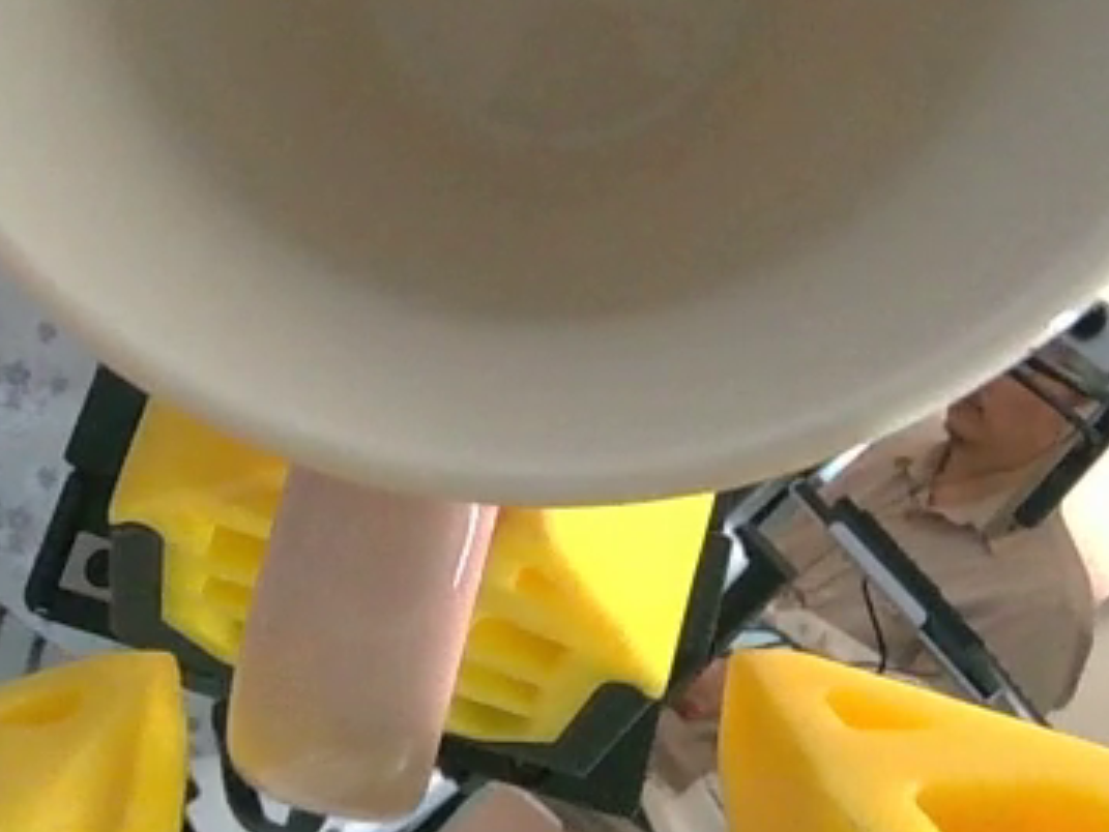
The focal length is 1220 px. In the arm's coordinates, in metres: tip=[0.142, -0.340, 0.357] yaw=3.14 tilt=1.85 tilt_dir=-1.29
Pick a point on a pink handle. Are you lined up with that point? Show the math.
Pink handle: at (368, 585)
Where the gripper would land if lowered straight down: (451, 718)
Error right in the picture: about -0.009 m
Error up in the picture: about 0.015 m
Picture right, in the arm's axes = (cos(yaw), sin(yaw)) = (cos(3.14), sin(3.14)) = (-1.000, 0.002)
Picture up, in the arm's axes = (-sin(yaw), cos(yaw)) = (-0.002, -1.000)
Move = error right * picture right + error up * picture up = -0.009 * (-1.000, 0.002) + 0.015 * (-0.002, -1.000) = (0.009, -0.015) m
Goal = tip + move = (0.142, -0.340) + (0.009, -0.015) = (0.151, -0.355) m
Distance to move = sqrt(0.009^2 + (-0.015)^2) = 0.017 m
Lined up (within 0.02 m)? 0.017 < 0.02, so yes
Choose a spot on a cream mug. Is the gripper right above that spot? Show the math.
Cream mug: at (560, 7)
Where the gripper would land if lowered straight down: (451, 718)
Error right in the picture: about -0.033 m, after correcting for the viewing angle (in raw pixels, the point is right of the landing spot)
Error up in the picture: about 0.040 m
Picture right, in the arm's axes = (cos(yaw), sin(yaw)) = (cos(3.14), sin(3.14)) = (-1.000, 0.002)
Picture up, in the arm's axes = (-sin(yaw), cos(yaw)) = (-0.002, -1.000)
Move = error right * picture right + error up * picture up = -0.033 * (-1.000, 0.002) + 0.040 * (-0.002, -1.000) = (0.033, -0.040) m
Goal = tip + move = (0.142, -0.340) + (0.033, -0.040) = (0.175, -0.380) m
Distance to move = sqrt(0.033^2 + (-0.040)^2) = 0.052 m
Lined up (within 0.02 m)? 0.052 >= 0.02, so no
